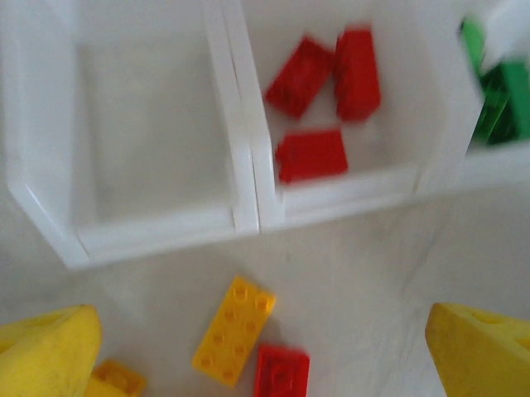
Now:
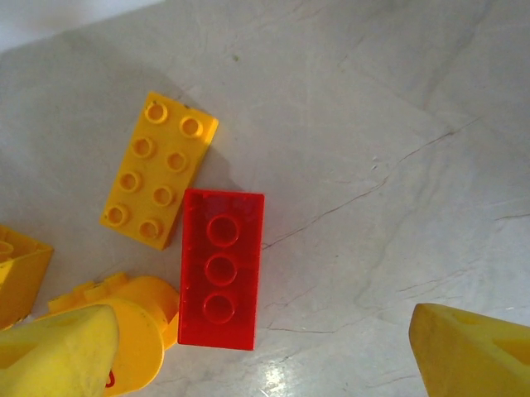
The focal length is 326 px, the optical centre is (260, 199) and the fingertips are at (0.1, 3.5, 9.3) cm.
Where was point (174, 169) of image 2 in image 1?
[248, 331]
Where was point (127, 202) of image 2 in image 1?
[215, 354]
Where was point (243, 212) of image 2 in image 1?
[296, 368]
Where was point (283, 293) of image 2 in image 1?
out of view
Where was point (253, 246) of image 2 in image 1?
[301, 391]
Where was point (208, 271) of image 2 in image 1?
out of view
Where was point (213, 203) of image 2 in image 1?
[277, 361]
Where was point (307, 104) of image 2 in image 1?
[331, 289]
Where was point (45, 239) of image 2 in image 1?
[142, 371]
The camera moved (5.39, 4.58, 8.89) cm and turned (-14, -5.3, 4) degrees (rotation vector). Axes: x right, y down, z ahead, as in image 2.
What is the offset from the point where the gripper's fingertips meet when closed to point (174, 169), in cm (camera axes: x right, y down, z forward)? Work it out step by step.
In image 1: (248, 331)
Lens distortion: small
With the camera's turn undone = (248, 331) rotated by (14, 5.3, -4) degrees = (284, 245)
Disparity in x = 284 - 174 = 110 px
Pixels from centre = 284 - 260 = 24 px
Depth = (focal length × move right - pixels from centre × move ahead) / disparity = (326 × 5.39 - 24 × 8.89) / 110 = (1757.14 - 213.36) / 110 = 1543.78 / 110 = 14.0 cm
Right of the camera = (x - centre x) × depth / focal length = (174 - 260) × 14.0 / 326 = -3.7 cm
Down from the camera = (y - centre y) × depth / focal length = (169 - 199) × 14.0 / 326 = -1.3 cm
From the fingertips = (right, down, depth) - fingertips = (-3.7, -1.3, 14.0) - (0.1, 3.5, 9.3) = (-3.8, -4.8, 4.7) cm
Would the fingertips close on that exact spot? no
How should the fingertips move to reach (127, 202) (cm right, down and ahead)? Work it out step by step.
In image 1: (215, 354)
Lens distortion: small
With the camera's turn undone = (215, 354) rotated by (14, 5.3, -4) degrees = (255, 266)
Disparity in x = 255 - 127 = 128 px
Pixels from centre = 255 - 260 = -5 px
Depth = (focal length × move right - pixels from centre × move ahead) / disparity = (326 × 5.39 - (-5) × 8.89) / 128 = (1757.14 - (-44.45)) / 128 = 1801.59 / 128 = 14.1 cm
Right of the camera = (x - centre x) × depth / focal length = (127 - 260) × 14.1 / 326 = -5.8 cm
Down from the camera = (y - centre y) × depth / focal length = (202 - 199) × 14.1 / 326 = 0.1 cm
From the fingertips = (right, down, depth) - fingertips = (-5.8, 0.1, 14.1) - (0.1, 3.5, 9.3) = (-5.9, -3.4, 4.8) cm
Would the fingertips close on that exact spot? no
